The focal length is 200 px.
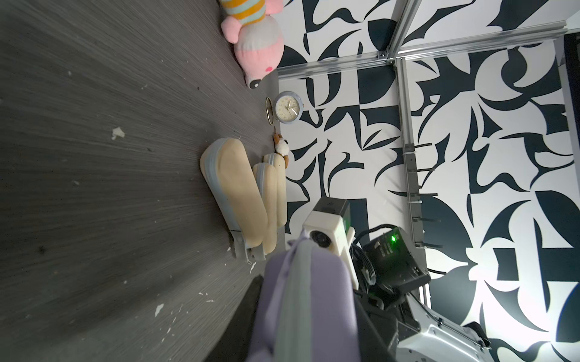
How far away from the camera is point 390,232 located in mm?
243

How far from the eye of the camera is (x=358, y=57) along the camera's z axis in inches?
29.37

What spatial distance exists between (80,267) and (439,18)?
88.3cm

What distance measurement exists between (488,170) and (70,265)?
0.941m

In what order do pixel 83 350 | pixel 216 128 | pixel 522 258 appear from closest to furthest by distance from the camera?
pixel 83 350, pixel 216 128, pixel 522 258

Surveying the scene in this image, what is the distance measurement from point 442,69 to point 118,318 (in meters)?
0.970

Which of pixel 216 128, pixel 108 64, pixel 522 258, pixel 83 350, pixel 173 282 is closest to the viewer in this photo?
pixel 83 350

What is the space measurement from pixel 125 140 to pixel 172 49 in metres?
0.123

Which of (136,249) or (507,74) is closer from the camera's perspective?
(136,249)

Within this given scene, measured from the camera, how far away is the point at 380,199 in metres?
0.720

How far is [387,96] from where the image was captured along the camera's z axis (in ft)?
2.438

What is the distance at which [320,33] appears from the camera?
2.099 ft

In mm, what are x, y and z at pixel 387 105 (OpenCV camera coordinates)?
(334, -236, 741)

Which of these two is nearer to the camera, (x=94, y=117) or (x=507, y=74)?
(x=94, y=117)

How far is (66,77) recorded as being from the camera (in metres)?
0.136

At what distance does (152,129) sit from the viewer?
0.201 metres

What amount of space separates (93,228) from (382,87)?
0.834 m

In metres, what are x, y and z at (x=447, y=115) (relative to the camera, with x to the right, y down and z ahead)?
(0.521, -0.190, 0.699)

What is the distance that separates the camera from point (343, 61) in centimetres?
75.5

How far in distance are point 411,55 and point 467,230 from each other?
1.931 ft

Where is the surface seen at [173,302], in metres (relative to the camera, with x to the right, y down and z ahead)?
(-0.129, 0.127, 0.215)

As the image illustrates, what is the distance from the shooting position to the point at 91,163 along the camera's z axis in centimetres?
14.8

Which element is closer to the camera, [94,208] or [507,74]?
[94,208]
